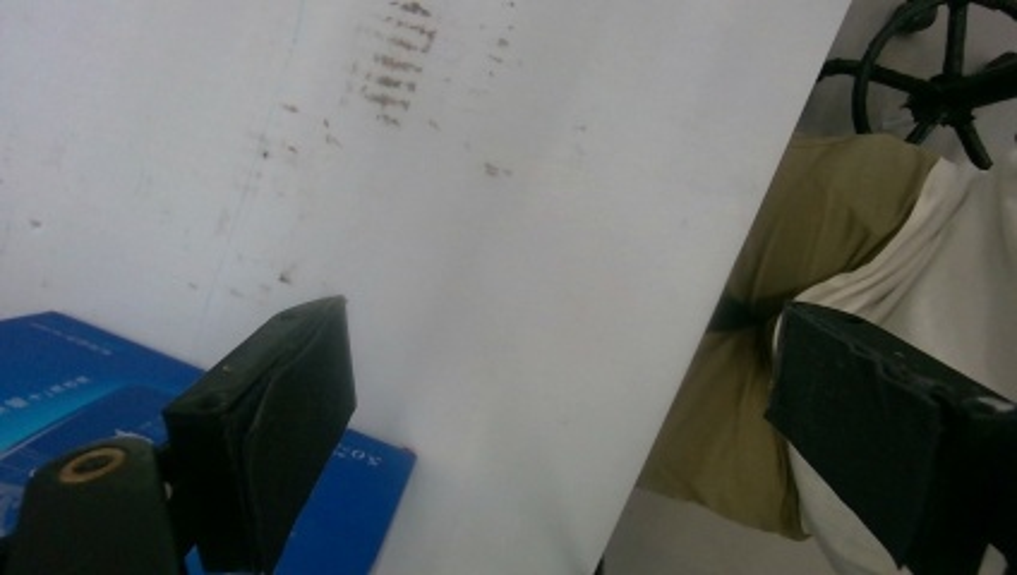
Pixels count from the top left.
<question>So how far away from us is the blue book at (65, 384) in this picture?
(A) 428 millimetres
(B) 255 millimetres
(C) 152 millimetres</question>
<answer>(B) 255 millimetres</answer>
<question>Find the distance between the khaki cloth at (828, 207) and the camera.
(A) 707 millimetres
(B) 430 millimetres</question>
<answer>(B) 430 millimetres</answer>
